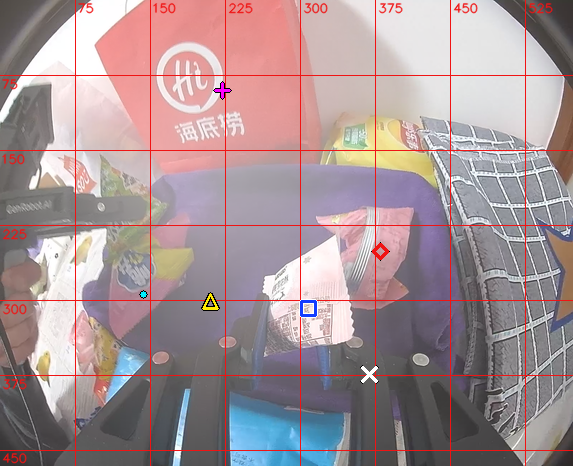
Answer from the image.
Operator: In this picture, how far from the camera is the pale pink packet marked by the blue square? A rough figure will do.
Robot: 8 centimeters
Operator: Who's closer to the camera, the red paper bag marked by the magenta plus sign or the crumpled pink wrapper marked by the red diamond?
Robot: the crumpled pink wrapper
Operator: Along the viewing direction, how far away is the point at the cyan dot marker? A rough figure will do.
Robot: 15 centimeters
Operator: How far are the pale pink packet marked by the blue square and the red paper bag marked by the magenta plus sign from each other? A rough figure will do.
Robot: 20 centimeters
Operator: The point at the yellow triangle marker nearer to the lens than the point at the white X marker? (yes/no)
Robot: no
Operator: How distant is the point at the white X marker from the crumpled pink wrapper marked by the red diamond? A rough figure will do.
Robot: 9 centimeters
